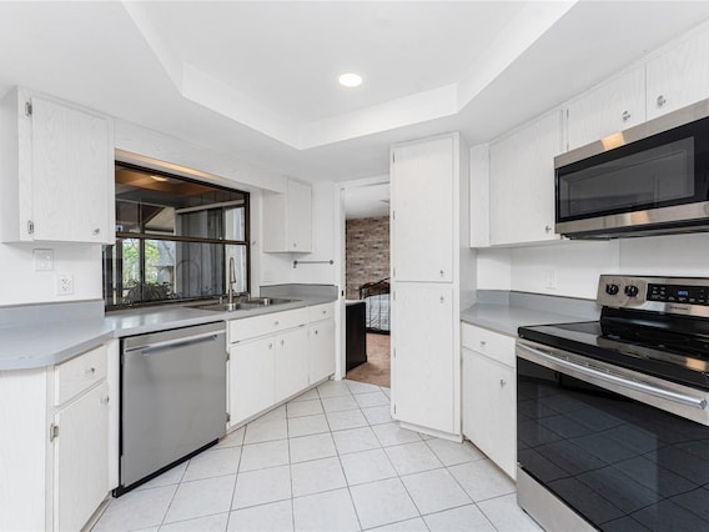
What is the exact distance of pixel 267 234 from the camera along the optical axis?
11.9 ft

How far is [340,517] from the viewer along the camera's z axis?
1707 mm

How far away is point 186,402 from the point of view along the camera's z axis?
7.27 ft

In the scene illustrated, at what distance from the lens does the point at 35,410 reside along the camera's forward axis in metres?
1.40

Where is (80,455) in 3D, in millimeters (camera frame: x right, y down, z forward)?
(-1199, 830, 1617)

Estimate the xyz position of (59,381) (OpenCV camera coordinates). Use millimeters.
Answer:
(-1172, 460, 1471)

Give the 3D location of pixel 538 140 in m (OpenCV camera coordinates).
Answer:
(1.10, -0.75, 2.06)

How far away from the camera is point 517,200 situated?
2208 millimetres

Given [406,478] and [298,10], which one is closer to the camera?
[298,10]

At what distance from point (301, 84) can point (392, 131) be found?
652 millimetres

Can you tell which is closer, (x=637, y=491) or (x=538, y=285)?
(x=637, y=491)

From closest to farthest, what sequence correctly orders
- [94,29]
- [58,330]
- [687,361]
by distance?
[687,361] → [94,29] → [58,330]

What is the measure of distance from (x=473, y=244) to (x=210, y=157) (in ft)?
6.94

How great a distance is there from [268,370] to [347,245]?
243 inches

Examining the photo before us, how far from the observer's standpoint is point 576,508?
1362 mm

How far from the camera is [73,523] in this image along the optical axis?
5.07 ft

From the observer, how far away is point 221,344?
246cm

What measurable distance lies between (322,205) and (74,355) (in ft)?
8.70

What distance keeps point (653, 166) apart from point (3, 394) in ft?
8.58

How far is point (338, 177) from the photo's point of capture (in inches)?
143

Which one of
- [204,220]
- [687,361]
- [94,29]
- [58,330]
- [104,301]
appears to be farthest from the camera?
[204,220]

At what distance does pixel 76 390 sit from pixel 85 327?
435mm

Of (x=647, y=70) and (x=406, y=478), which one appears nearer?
(x=647, y=70)
